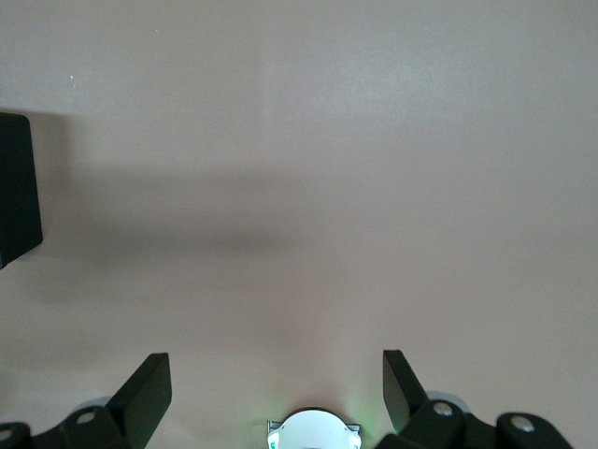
sensor-to-box @ <14, 187> distance ... 54.7 centimeters
the spot at <151, 424> distance to camera ... 13.0 centimeters
farther item, the spot at <353, 313> vs the spot at <521, 417> ... the spot at <353, 313>
Euclidean distance the spot at <12, 179> to the spot at <353, 313> ... 59.3 centimeters
Euclidean the spot at <62, 226>–the box @ <14, 187> ... 10.7 centimeters
point-to-point distance the spot at <306, 355>–the spot at <151, 424> ... 58.9 centimeters
camera distance difference the spot at <62, 226> vs the spot at <12, 179> ... 9.1 centimeters
